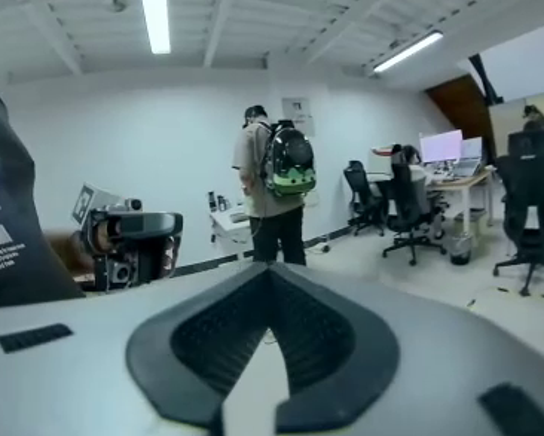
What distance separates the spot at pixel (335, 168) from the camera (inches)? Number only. 133.1
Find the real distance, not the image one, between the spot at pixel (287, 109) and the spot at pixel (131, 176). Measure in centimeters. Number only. 226.6
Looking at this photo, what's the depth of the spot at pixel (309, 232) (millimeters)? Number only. 3339
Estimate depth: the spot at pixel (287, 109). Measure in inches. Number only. 114.6
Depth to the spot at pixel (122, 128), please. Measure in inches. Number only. 89.1
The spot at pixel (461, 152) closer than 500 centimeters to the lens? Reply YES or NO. YES.
